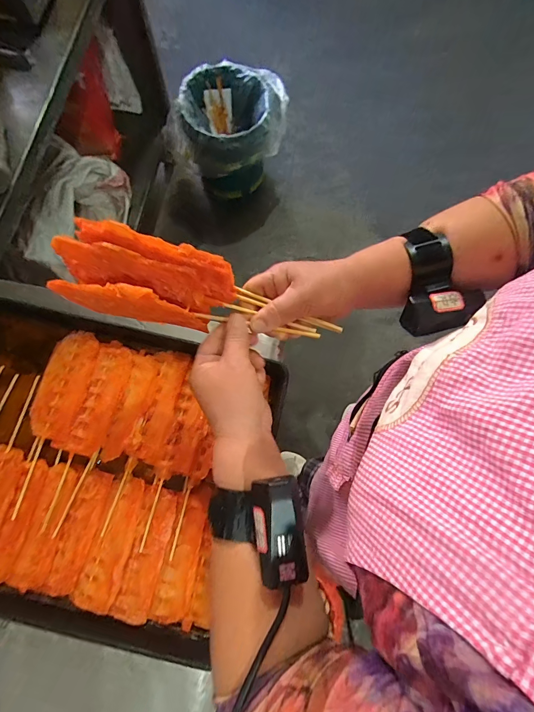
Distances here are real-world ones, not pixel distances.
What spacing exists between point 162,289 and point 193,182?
51.78 inches

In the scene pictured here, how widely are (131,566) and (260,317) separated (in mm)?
400

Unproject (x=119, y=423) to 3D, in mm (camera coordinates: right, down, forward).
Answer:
(-220, 101, 523)

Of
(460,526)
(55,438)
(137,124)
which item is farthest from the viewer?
(137,124)

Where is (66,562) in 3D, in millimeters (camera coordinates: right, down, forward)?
(-274, 282, 478)

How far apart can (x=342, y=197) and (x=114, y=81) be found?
1025 millimetres

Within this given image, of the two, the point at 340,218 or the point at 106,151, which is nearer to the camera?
the point at 106,151

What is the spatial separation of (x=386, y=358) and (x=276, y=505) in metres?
1.11

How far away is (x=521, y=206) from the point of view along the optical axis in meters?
0.29

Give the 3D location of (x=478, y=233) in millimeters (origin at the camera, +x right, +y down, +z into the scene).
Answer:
(186, -108, 308)

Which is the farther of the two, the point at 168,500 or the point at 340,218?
the point at 340,218

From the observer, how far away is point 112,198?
1.15m

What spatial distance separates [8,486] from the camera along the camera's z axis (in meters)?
0.51

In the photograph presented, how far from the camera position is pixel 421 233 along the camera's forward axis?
1.079 ft

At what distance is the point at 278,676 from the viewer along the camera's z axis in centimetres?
23.3

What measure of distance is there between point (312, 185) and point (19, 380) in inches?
55.90

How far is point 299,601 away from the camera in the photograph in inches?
10.03

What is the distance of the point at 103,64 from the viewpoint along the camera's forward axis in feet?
3.77

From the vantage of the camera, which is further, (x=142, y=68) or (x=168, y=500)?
(x=142, y=68)

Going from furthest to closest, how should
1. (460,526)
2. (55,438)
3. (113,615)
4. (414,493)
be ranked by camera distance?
(55,438) > (113,615) > (414,493) > (460,526)

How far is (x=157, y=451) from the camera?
0.52 metres

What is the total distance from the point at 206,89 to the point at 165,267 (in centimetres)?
121.0

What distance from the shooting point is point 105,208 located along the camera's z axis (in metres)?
1.16
